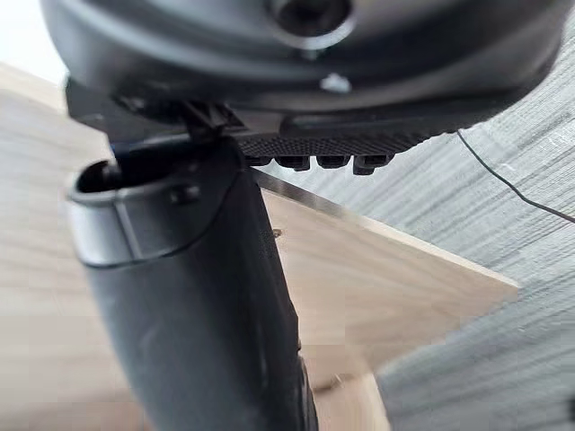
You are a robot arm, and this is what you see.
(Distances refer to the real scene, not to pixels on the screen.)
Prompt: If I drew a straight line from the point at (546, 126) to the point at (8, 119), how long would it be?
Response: Somewhere around 87.8 cm.

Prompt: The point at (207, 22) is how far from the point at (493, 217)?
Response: Close to 80.4 cm.

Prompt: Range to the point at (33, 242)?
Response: The camera is 11.9 cm from the point at (33, 242).

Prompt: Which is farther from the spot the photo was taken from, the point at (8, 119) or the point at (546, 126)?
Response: It's the point at (546, 126).

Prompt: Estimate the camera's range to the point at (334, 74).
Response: Its depth is about 4.8 cm.

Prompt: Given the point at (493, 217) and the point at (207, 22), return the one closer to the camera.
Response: The nearer one is the point at (207, 22).

